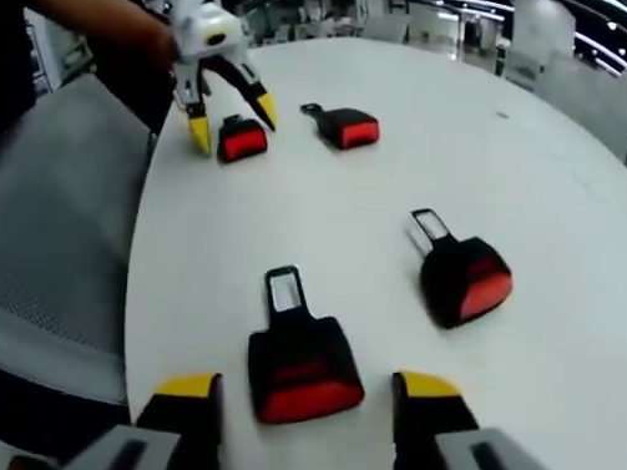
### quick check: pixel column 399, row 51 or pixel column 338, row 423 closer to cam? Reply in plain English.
Between pixel column 399, row 51 and pixel column 338, row 423, the one more in the foreground is pixel column 338, row 423.

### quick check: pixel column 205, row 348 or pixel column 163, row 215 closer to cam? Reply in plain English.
Between pixel column 205, row 348 and pixel column 163, row 215, the one more in the foreground is pixel column 205, row 348.

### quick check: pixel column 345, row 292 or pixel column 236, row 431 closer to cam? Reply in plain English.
Between pixel column 345, row 292 and pixel column 236, row 431, the one more in the foreground is pixel column 236, row 431.

